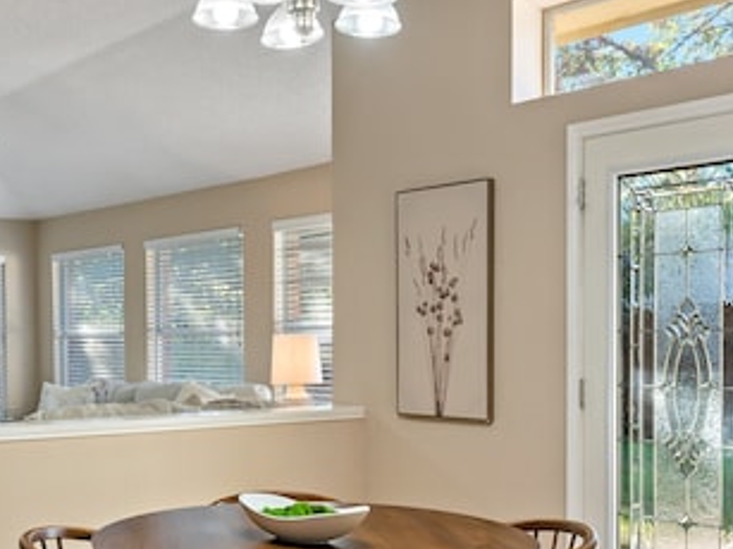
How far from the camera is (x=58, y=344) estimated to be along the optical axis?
351 inches

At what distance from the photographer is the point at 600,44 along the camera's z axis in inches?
162

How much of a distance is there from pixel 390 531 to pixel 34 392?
7.13 meters

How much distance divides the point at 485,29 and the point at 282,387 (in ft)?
10.1

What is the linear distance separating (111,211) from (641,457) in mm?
5651

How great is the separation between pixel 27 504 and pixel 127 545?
1416mm

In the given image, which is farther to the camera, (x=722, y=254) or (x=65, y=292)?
(x=65, y=292)

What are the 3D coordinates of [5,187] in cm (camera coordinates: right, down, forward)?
(-303, -75, 839)

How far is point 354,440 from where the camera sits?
181 inches

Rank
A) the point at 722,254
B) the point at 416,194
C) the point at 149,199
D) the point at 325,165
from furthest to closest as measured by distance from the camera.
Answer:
the point at 149,199 > the point at 325,165 > the point at 416,194 > the point at 722,254

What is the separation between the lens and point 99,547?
2334mm

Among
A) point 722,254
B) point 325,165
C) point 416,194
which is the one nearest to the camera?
point 722,254

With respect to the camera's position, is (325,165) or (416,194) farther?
(325,165)

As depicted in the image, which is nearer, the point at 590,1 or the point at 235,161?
the point at 590,1

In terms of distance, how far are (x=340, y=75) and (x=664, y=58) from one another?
149 centimetres

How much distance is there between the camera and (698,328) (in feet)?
12.0

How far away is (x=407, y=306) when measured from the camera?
450 centimetres

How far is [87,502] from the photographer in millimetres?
3694

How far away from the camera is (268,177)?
7.02 meters

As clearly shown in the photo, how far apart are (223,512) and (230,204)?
4.65m

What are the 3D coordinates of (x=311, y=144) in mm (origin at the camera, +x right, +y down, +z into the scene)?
(-352, -804, 6457)

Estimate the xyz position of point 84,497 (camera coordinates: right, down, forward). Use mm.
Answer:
(-1052, 835, 3688)

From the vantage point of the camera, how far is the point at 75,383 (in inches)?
348
